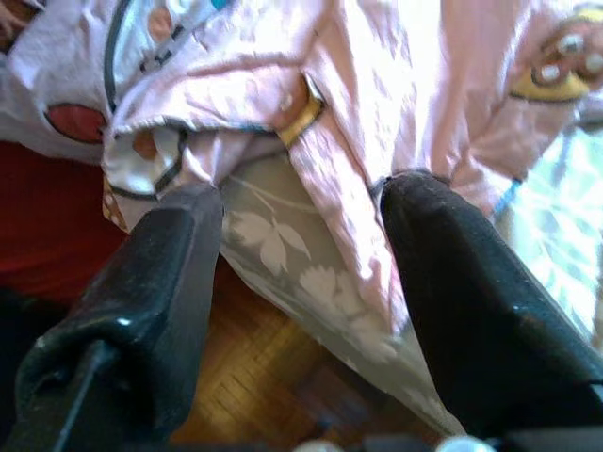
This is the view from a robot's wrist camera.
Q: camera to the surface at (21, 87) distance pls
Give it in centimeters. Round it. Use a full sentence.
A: From the viewpoint of this photo, the surface at (21, 87) is 38 centimeters away.
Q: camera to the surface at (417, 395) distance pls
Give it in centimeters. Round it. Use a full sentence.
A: From the viewpoint of this photo, the surface at (417, 395) is 32 centimeters away.
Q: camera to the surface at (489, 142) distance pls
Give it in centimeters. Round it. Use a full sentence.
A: From the viewpoint of this photo, the surface at (489, 142) is 28 centimeters away.
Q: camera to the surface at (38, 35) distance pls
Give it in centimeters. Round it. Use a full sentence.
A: From the viewpoint of this photo, the surface at (38, 35) is 37 centimeters away.
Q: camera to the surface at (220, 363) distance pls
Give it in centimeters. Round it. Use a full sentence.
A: From the viewpoint of this photo, the surface at (220, 363) is 75 centimeters away.
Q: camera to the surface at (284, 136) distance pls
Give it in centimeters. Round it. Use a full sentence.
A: From the viewpoint of this photo, the surface at (284, 136) is 29 centimeters away.
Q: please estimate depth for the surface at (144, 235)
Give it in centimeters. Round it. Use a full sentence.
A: The surface at (144, 235) has a depth from the camera of 6 centimeters.
